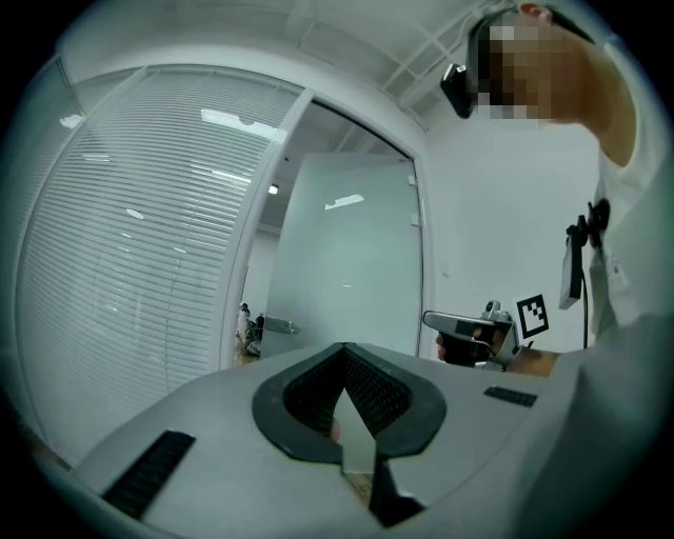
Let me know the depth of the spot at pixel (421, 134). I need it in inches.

It's 47.3in away.

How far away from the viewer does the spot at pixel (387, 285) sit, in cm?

The spot at pixel (387, 285) sits about 72.5cm away.

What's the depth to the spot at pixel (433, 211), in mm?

That's 957mm.

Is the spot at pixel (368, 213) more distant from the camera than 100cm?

Nope.

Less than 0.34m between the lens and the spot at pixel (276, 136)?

Nope.

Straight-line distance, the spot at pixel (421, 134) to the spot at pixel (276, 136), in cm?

Approximately 151.0cm.

